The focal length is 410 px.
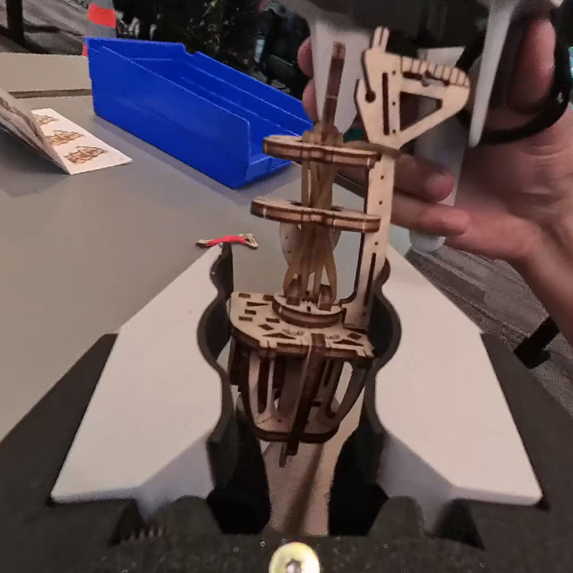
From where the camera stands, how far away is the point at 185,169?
1.929ft

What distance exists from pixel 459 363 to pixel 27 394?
0.281 meters

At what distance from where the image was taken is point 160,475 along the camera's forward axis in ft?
0.212

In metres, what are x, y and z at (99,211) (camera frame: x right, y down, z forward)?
(-0.202, -0.082, 0.448)

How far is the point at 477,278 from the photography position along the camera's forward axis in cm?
209.8

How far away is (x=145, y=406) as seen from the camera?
0.251 feet

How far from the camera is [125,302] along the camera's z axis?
1.170ft

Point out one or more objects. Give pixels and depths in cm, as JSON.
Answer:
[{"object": "blue bin", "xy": [184, 109], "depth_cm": 55.3}, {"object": "wooden model", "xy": [309, 334], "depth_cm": 10.9}, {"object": "folded instruction sheet", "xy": [26, 119], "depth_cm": 42.8}]

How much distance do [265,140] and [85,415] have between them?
7.3 cm

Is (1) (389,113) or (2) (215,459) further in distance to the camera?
(1) (389,113)

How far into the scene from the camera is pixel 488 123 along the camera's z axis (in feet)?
0.594

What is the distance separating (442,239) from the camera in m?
0.232

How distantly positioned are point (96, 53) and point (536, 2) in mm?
609

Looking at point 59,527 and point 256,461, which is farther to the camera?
point 256,461

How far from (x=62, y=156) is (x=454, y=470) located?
1.870 ft

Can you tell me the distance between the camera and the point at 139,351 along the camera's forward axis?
0.089 meters

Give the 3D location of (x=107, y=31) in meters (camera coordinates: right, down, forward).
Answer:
(-0.753, -1.080, 1.754)
